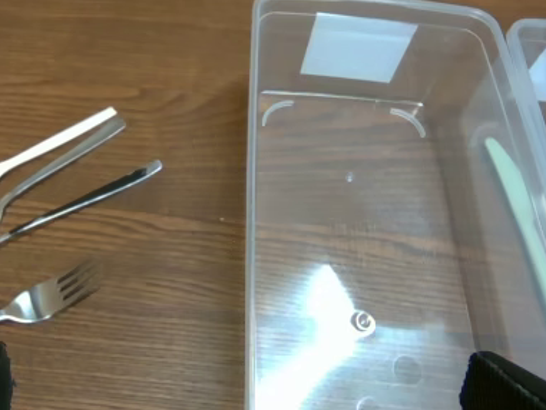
From the camera's viewpoint, the farther of pixel <538, 86> and pixel <366, 376> is pixel <538, 86>.
Between pixel <476, 400> and pixel <142, 98>, the more distant from the lens is pixel <142, 98>.
In the real scene, pixel <366, 376> and pixel <401, 195> are separated by 6 inches, point to point.
In terms of distance to the camera, between pixel <429, 86> and pixel <43, 141> the larger belongs to pixel <429, 86>.
Pixel <401, 195> sits 15 inches from the camera.
